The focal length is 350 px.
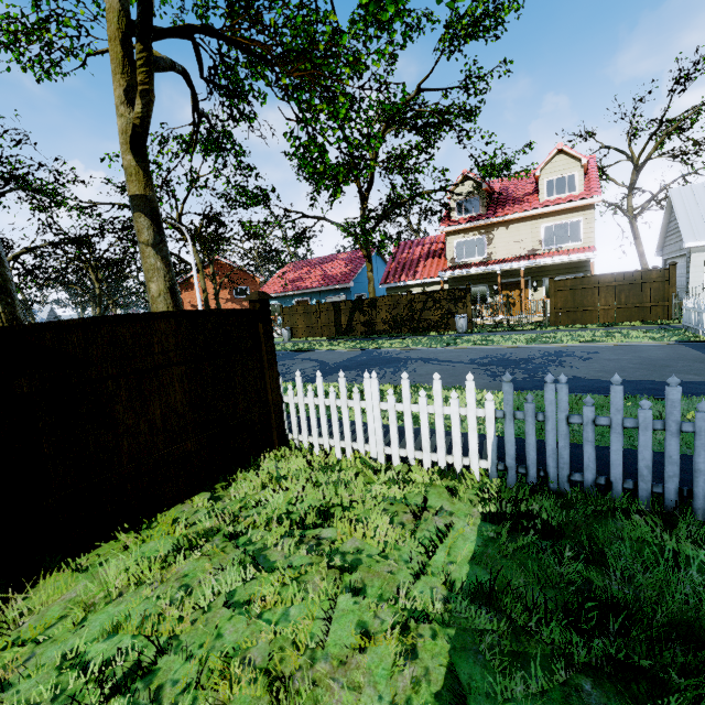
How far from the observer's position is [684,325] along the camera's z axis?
43.2 feet

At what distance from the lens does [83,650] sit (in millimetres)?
2182

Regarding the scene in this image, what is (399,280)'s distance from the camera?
2573 centimetres

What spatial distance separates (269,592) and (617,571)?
231cm

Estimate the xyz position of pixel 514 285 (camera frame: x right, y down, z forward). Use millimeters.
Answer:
(9874, -4050, 21422)

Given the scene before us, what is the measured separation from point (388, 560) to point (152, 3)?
13.7 metres

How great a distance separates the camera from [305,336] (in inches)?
994

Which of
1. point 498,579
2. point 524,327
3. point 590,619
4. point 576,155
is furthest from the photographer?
point 576,155

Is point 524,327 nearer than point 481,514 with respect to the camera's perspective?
No

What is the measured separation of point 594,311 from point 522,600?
17.7 m

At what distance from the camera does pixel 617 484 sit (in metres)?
3.22

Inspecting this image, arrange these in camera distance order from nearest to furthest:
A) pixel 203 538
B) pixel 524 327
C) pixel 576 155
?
pixel 203 538 → pixel 524 327 → pixel 576 155

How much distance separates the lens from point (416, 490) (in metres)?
3.70

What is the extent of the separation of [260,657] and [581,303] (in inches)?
740

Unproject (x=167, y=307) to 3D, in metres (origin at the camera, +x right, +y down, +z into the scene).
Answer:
(-5.64, -1.36, 10.77)

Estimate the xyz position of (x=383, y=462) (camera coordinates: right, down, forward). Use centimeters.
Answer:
(40, 139, 447)

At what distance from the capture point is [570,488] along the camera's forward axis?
134 inches

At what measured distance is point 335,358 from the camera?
15219 millimetres

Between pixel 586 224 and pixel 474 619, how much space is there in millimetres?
22466

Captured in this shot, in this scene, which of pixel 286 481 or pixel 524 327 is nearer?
pixel 286 481

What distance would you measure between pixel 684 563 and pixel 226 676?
292 cm

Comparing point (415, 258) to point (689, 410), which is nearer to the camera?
point (689, 410)

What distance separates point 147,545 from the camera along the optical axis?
318cm
